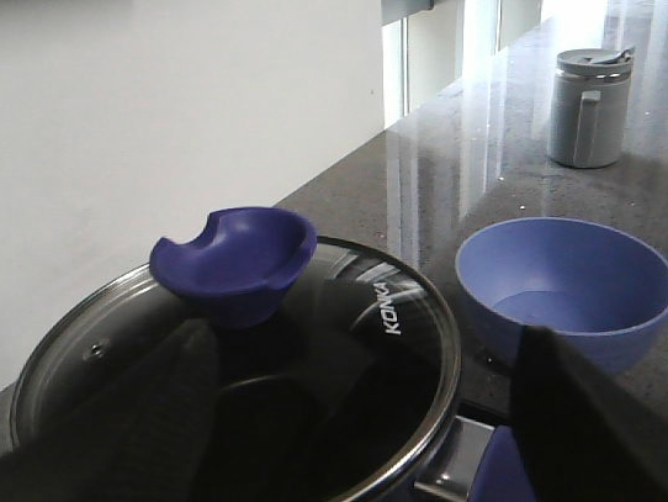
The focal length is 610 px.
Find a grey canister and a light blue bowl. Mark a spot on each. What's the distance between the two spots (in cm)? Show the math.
Grey canister: pixel (593, 75), depth ≈ 68.1 cm
Light blue bowl: pixel (584, 279), depth ≈ 48.4 cm
Difference across the image ≈ 21.4 cm
Depth difference = 68.1 - 48.4 = 19.7 cm
Distance = sqrt(difference across the image^2 + depth difference^2) = sqrt(21.4^2 + 19.7^2) = 29.1 cm
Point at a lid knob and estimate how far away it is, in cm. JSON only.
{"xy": [250, 253], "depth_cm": 23.6}
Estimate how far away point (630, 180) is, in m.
0.692
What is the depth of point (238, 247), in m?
0.239
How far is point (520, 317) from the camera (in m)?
0.472
